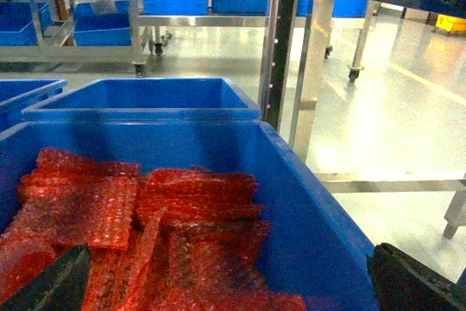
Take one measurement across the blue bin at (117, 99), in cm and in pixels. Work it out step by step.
Physical span ~ 35.1 cm
Edges: (45, 100), (250, 98)
Apparent span = sqrt((250 - 45)**2 + (100 - 98)**2) = 205 px
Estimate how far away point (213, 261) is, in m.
0.36
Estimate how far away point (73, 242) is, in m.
0.34
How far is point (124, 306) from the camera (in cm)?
25.8
